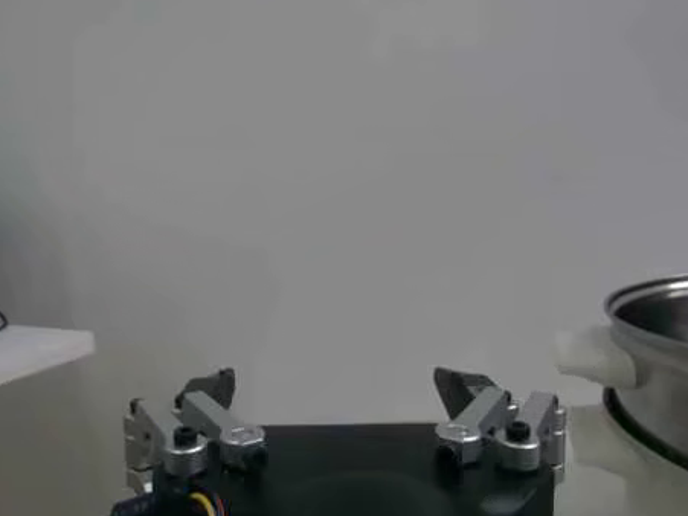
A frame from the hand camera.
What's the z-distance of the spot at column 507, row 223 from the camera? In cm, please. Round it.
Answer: It's roughly 66 cm from the lens.
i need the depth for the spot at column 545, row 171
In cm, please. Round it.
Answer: Estimated at 64 cm.
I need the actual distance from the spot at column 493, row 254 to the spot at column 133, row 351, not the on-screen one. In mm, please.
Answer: I'd say 546 mm.
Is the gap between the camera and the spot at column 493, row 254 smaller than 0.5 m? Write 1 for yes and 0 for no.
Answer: 0
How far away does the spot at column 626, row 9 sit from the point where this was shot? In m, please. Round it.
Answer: Maybe 0.60 m.
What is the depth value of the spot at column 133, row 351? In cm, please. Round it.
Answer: 75 cm.
